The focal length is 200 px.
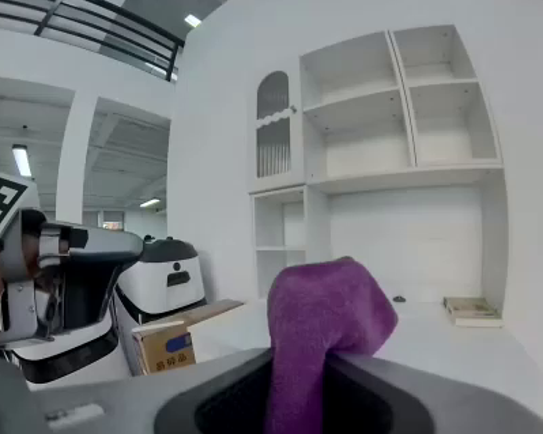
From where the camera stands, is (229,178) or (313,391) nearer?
(313,391)

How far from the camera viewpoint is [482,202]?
0.571 meters

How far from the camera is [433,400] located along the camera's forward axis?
0.117 feet

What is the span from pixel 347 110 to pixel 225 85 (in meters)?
1.201

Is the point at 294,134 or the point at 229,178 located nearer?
the point at 294,134

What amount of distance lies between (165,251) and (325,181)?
38.17 inches

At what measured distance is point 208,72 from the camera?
1729 mm

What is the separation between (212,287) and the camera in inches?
58.33

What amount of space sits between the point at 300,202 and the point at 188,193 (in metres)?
1.085

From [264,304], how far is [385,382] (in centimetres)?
86.8

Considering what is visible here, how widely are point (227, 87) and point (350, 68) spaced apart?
101.1cm

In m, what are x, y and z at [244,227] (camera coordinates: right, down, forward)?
(-0.174, 0.067, 1.312)

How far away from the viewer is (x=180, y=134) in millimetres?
1909

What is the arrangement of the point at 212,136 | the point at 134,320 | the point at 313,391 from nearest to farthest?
1. the point at 313,391
2. the point at 134,320
3. the point at 212,136

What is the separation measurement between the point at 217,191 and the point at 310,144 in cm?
86.1

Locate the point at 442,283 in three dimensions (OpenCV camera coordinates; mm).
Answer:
(706, 260, 644)

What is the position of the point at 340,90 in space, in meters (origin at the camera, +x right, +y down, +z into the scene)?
(0.336, -0.666, 0.959)

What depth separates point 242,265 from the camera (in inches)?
51.58

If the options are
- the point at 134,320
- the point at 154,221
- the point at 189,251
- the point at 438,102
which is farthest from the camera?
the point at 154,221

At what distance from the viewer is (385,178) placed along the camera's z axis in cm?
67.3

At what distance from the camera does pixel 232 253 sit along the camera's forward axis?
54.09 inches

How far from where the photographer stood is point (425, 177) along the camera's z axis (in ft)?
2.008

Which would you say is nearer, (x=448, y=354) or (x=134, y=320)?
(x=448, y=354)
